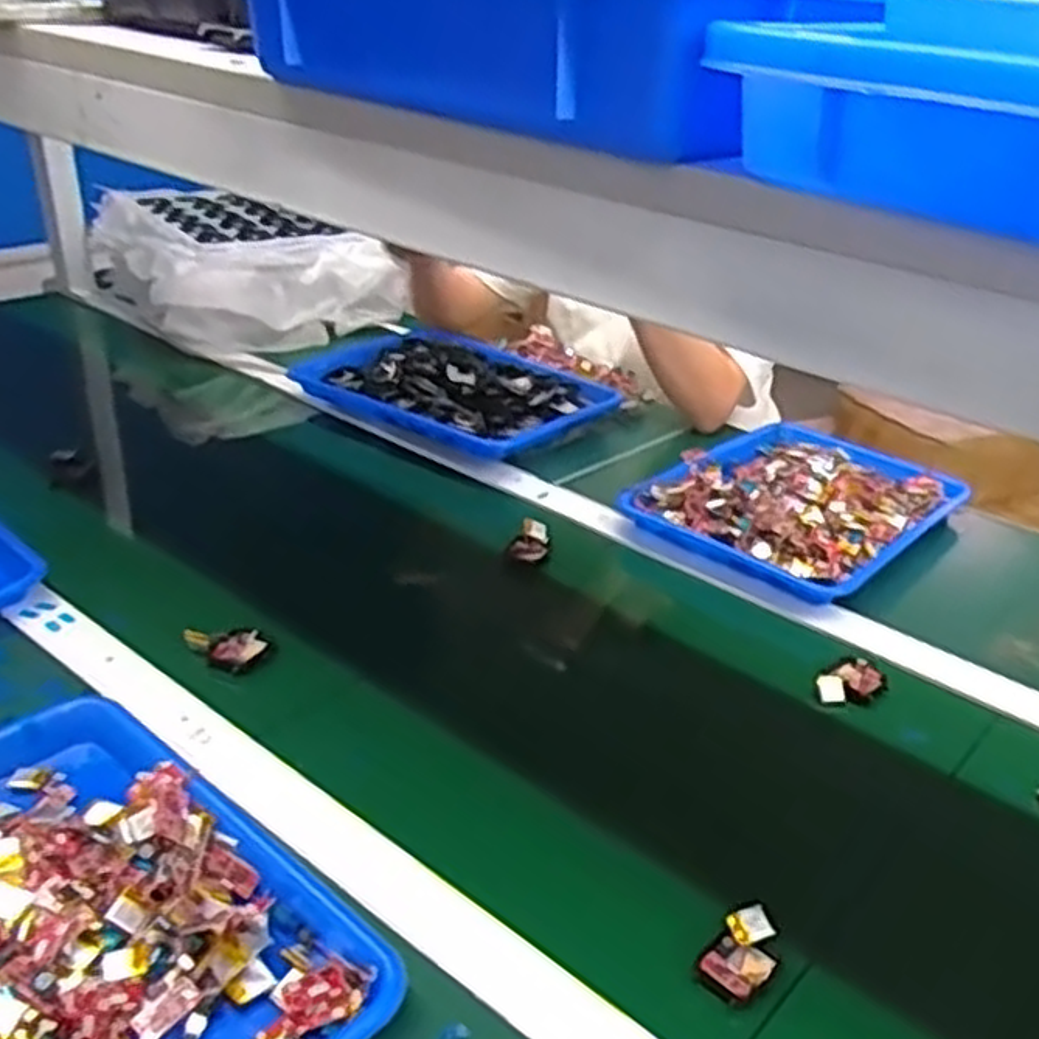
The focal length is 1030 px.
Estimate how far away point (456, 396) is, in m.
1.21
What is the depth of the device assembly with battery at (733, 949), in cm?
56.6
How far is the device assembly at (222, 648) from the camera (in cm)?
77.1
